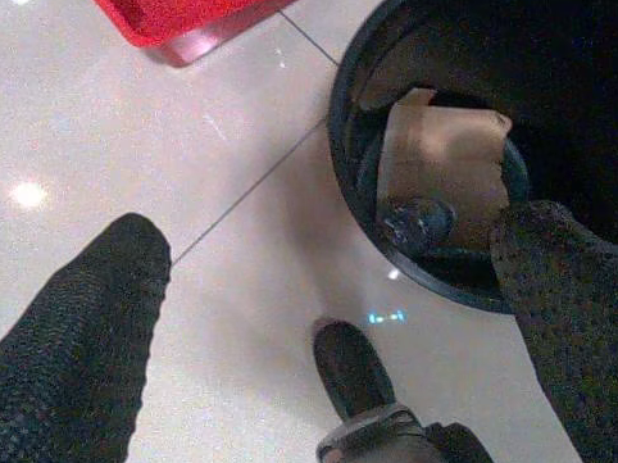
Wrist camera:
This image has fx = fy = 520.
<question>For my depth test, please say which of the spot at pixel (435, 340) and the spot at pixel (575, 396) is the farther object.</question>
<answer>spot at pixel (435, 340)</answer>
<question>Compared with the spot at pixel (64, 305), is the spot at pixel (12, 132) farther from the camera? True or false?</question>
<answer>true</answer>
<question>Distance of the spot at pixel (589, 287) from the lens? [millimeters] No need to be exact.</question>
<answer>76</answer>
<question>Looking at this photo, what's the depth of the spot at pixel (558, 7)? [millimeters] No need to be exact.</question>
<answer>415</answer>
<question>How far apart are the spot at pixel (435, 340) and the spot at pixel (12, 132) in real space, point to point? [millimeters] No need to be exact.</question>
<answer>593</answer>
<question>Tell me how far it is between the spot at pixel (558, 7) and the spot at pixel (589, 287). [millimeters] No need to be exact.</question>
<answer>419</answer>
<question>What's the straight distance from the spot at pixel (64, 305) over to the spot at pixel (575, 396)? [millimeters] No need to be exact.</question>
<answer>73</answer>
